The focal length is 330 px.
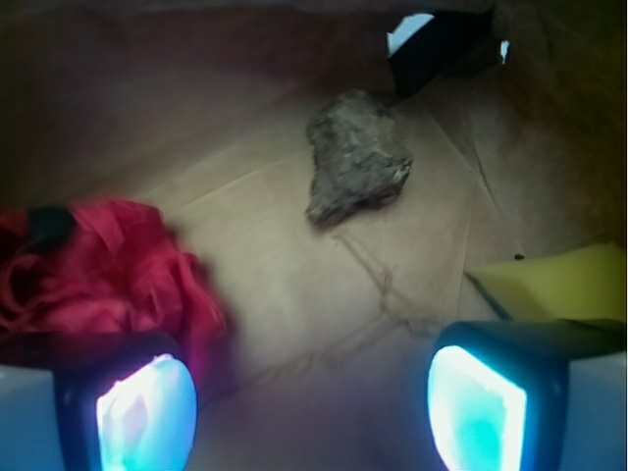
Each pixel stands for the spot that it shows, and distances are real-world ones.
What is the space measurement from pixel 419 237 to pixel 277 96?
6.9 cm

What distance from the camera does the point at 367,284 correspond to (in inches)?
4.06

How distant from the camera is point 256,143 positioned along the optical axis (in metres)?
0.113

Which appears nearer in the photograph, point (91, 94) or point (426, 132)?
point (91, 94)

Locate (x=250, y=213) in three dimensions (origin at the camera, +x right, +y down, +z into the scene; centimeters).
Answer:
(-1.6, -0.9, 10.7)

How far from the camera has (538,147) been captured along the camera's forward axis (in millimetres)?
101

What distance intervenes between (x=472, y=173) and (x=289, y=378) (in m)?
0.093

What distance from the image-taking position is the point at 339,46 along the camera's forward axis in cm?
11.0

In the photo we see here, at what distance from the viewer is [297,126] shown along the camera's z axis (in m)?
0.115

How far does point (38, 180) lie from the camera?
0.313ft

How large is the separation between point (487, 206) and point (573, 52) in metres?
0.054

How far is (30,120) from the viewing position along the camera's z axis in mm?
85

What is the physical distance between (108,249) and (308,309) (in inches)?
2.31

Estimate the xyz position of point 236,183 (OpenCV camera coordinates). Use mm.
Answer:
(-21, -19, 110)

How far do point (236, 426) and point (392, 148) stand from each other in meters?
0.090

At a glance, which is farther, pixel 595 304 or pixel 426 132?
pixel 426 132

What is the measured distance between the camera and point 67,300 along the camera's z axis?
0.073 meters

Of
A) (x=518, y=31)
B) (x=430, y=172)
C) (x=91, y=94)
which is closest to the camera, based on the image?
(x=518, y=31)

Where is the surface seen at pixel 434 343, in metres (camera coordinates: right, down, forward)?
(0.042, 0.032, 0.099)

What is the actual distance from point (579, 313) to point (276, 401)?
3.35 inches

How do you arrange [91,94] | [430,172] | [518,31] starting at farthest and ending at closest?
[430,172]
[91,94]
[518,31]

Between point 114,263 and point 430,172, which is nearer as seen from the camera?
point 114,263

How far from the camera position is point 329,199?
0.093 meters
